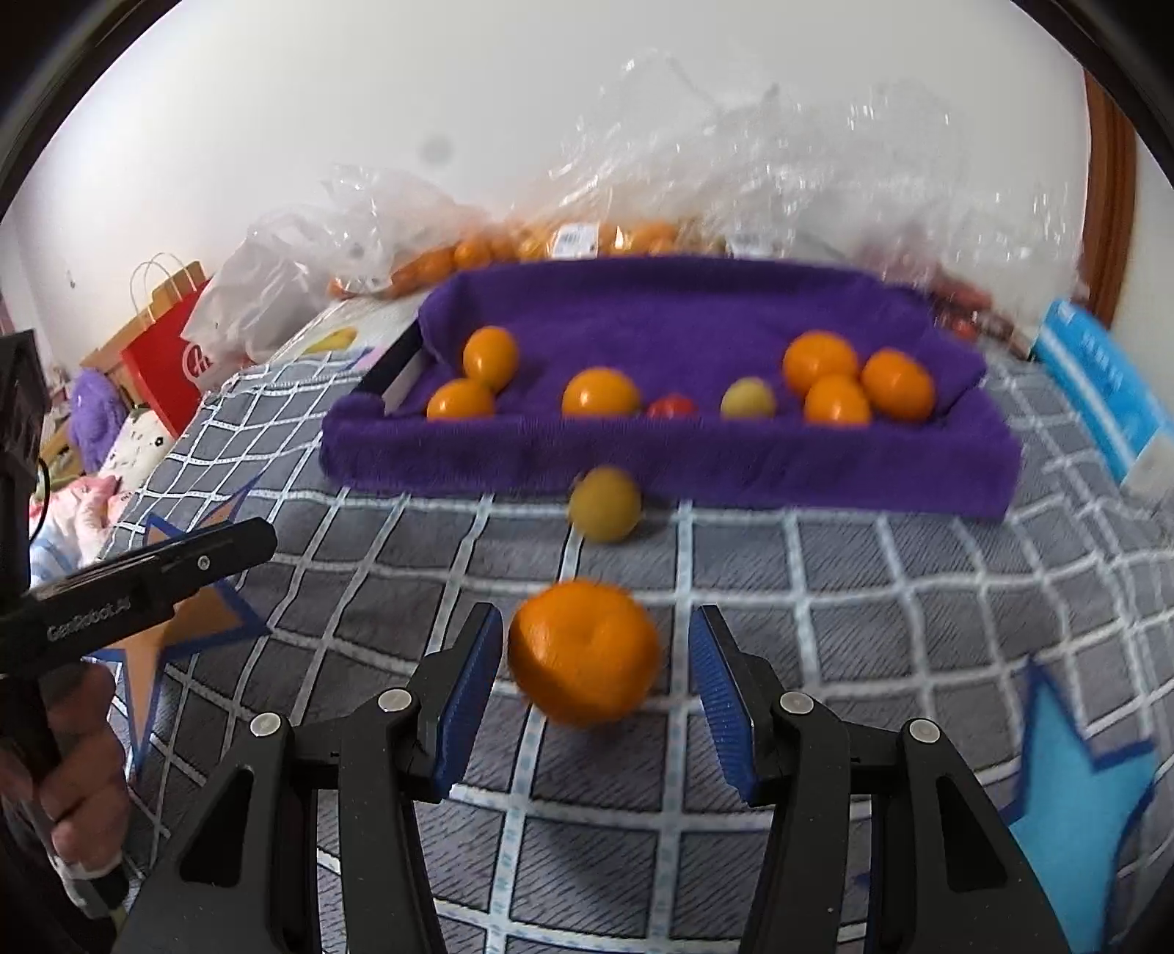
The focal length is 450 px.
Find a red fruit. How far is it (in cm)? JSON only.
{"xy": [679, 402], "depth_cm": 18.6}
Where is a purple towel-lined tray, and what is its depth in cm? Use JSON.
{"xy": [690, 326], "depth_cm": 27.7}
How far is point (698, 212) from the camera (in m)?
0.347
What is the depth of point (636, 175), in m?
0.341
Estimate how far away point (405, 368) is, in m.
0.253
